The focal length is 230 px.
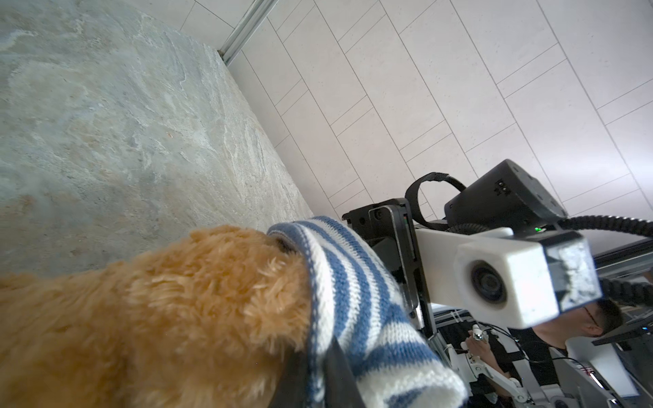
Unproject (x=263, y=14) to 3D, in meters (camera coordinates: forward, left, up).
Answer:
(0.685, 0.155, 0.569)

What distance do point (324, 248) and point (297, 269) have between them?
0.014m

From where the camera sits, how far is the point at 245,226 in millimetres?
459

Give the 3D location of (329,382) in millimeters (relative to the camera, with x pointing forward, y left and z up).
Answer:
(69, -4, -46)

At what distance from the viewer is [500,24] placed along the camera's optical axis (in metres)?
0.523

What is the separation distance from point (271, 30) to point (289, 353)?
853 mm

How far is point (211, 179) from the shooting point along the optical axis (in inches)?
17.43

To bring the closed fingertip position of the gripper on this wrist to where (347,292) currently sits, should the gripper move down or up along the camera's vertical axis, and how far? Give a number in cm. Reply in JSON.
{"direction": "up", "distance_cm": 2.3}

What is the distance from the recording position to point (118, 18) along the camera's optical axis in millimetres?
441

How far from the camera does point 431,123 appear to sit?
0.614m

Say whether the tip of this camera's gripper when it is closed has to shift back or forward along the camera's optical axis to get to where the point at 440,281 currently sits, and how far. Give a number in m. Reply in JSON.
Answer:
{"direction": "forward", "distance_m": 0.062}

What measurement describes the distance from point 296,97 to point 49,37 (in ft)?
1.705

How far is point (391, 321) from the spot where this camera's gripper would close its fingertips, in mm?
34

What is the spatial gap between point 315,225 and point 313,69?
27.51 inches

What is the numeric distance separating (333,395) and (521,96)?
2.453ft

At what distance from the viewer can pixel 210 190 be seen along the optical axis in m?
0.426

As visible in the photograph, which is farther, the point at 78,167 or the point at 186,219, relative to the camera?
the point at 186,219

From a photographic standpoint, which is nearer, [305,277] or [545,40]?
[305,277]

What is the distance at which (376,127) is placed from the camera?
2.171ft

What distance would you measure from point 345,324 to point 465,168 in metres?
0.677

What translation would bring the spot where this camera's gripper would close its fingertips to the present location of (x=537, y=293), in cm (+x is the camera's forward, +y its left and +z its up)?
(0.2, -9.5, 2.1)

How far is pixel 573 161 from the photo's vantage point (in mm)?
535

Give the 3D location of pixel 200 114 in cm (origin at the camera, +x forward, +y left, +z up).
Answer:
(50.1, 25.2, 21.1)

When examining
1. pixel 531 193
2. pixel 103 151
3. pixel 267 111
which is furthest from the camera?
pixel 267 111

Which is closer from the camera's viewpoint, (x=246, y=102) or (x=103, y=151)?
(x=103, y=151)

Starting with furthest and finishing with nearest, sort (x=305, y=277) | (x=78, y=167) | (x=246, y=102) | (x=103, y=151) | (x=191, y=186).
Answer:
1. (x=246, y=102)
2. (x=191, y=186)
3. (x=103, y=151)
4. (x=78, y=167)
5. (x=305, y=277)

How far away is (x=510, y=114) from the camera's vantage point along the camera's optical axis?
554mm
